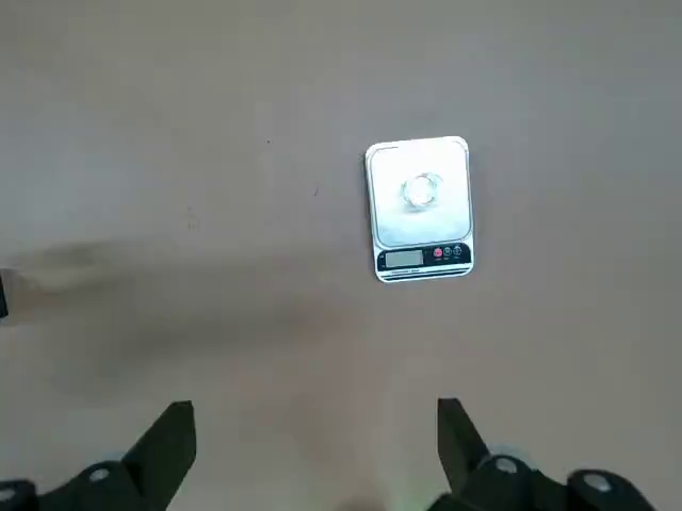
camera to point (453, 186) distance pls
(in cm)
58.2 centimetres from the camera.
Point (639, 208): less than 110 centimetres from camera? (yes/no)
yes
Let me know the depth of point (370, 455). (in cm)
68.2 centimetres, roughly.
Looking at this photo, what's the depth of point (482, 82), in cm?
Point (482, 82) sits about 58.8 centimetres away.
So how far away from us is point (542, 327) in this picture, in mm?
Close to 646 millimetres.
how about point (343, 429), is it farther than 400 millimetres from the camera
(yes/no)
yes
